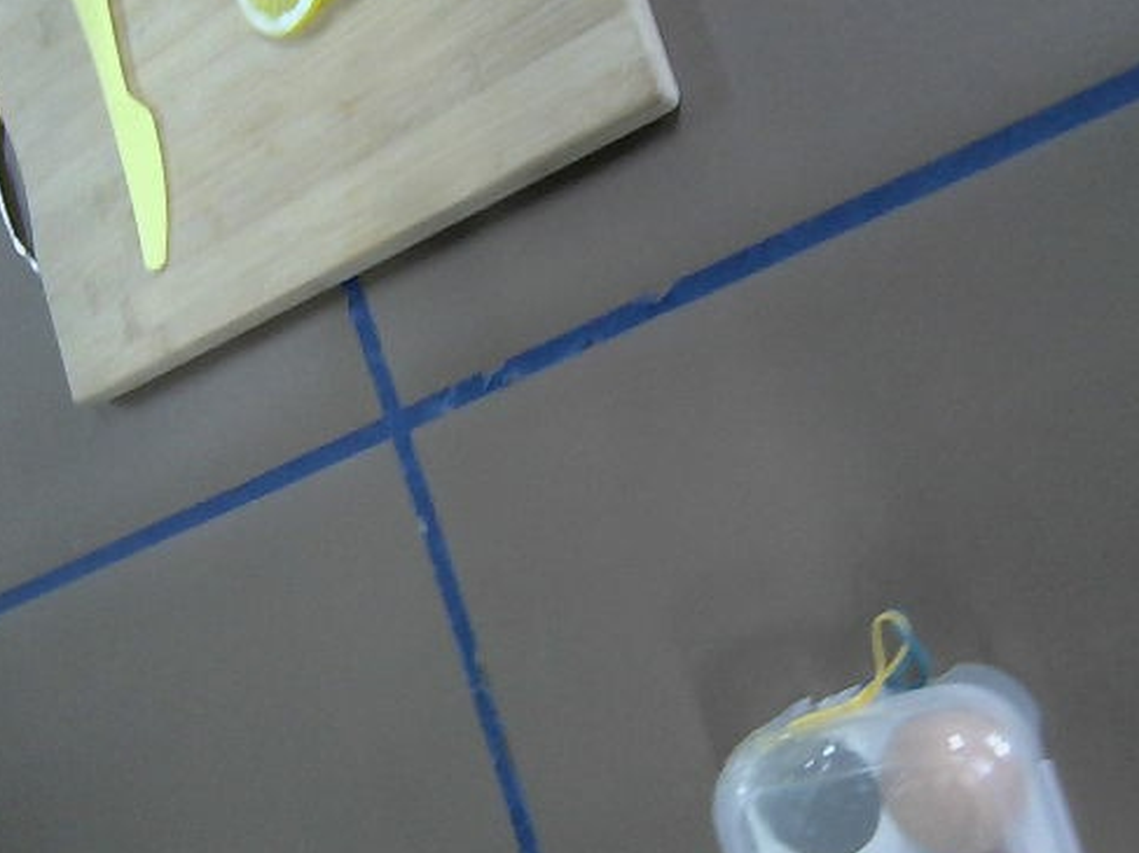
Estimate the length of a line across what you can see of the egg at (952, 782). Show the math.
Actual span ≈ 4.2 cm
Opposite edges: (882, 782), (1025, 782)
Apparent span = 1025 − 882 = 143 px
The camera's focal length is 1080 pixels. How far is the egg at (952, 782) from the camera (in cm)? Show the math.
Depth = focal length × actual span ÷ apparent span = 1080 × 4.2 ÷ 143 = 31.7 cm
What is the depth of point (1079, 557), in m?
0.348
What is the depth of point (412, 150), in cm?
43.2
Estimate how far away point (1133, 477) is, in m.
0.341
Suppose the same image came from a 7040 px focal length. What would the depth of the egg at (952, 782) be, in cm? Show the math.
Depth = focal length × actual span ÷ apparent span = 7040 × 4.2 ÷ 143 = 206.8 cm
